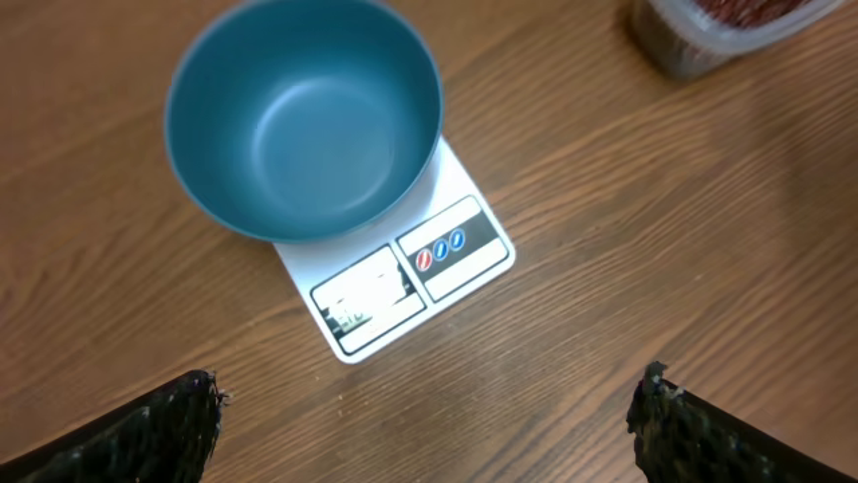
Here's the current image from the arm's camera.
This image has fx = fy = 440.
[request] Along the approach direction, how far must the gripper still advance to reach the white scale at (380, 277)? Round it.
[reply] roughly 20 centimeters
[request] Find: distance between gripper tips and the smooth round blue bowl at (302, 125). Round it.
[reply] roughly 28 centimeters
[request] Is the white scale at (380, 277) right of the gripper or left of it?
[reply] left
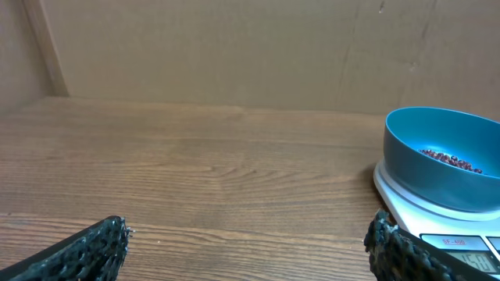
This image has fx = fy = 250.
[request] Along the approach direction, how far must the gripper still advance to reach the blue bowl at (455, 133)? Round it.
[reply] roughly 27 centimeters
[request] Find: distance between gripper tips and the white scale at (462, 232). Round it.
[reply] roughly 30 centimeters
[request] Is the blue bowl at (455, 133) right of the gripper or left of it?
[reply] right
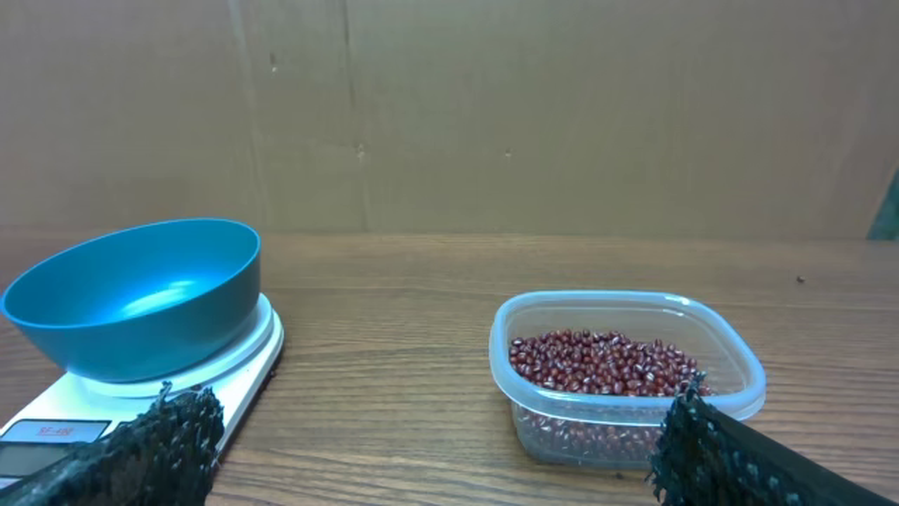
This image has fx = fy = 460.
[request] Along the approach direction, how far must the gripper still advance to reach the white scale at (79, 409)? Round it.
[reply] roughly 17 centimeters
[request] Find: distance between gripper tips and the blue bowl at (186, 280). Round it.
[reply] roughly 41 centimeters
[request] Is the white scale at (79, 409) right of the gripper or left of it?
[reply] left
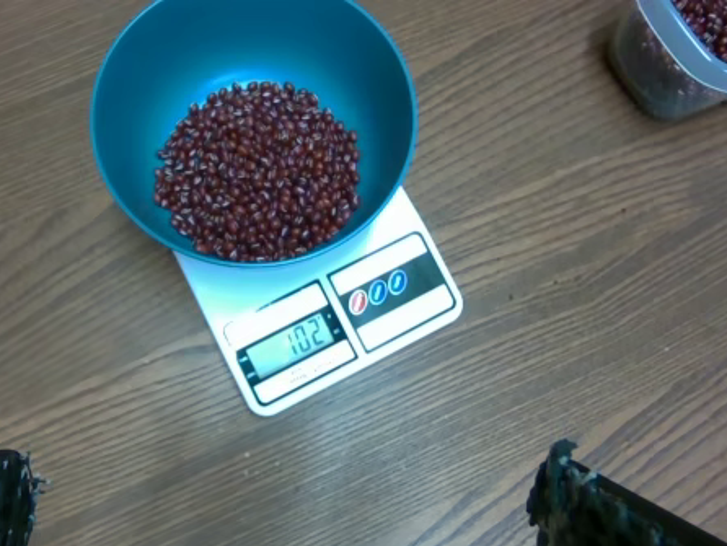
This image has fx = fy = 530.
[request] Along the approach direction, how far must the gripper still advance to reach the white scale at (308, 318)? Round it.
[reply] roughly 22 centimeters
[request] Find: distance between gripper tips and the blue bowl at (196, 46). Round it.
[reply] roughly 29 centimeters
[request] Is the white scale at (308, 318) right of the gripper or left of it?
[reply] right
